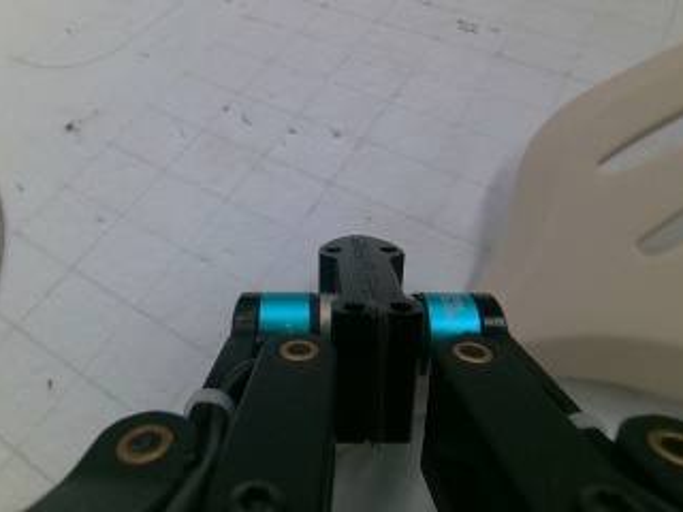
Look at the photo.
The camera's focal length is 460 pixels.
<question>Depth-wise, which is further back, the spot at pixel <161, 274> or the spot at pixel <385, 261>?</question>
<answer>spot at pixel <161, 274></answer>
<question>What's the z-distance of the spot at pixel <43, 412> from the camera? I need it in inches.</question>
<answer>4</answer>
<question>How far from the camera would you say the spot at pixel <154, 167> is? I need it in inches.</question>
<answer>5</answer>
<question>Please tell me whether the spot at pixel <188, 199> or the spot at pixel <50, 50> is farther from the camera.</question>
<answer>spot at pixel <50, 50></answer>
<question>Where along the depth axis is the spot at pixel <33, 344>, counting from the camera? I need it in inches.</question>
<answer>4</answer>
